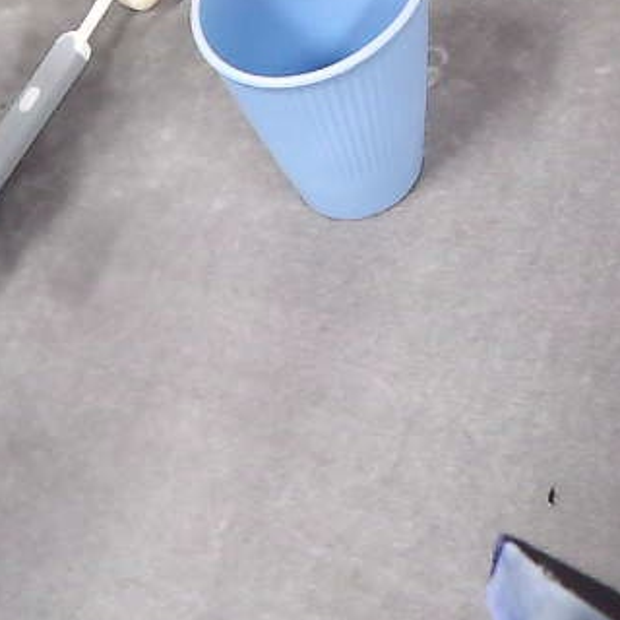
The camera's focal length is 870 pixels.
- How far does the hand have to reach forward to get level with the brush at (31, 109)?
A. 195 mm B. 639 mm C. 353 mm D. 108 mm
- C
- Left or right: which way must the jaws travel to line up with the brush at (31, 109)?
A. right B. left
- B
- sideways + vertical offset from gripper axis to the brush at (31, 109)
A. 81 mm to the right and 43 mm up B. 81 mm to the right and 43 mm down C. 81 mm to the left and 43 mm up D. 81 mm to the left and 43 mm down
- C
